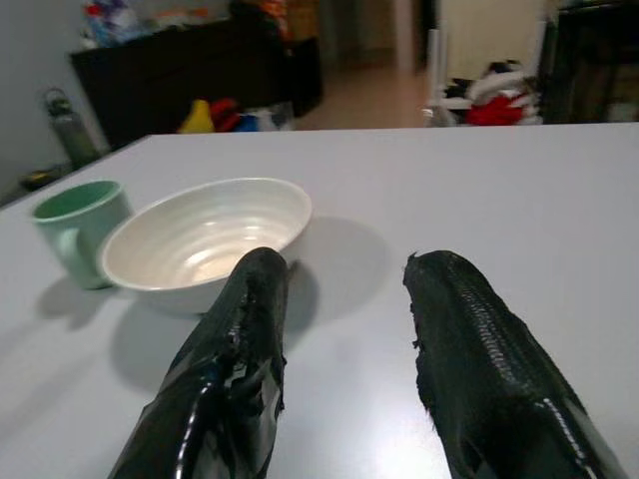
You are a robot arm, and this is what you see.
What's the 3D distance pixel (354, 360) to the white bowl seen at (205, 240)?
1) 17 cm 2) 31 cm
1
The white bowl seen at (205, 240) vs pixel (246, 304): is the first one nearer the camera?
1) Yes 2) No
2
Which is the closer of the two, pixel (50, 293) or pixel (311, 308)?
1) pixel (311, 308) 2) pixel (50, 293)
1
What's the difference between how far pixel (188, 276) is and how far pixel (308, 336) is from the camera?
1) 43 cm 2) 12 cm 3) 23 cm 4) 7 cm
4
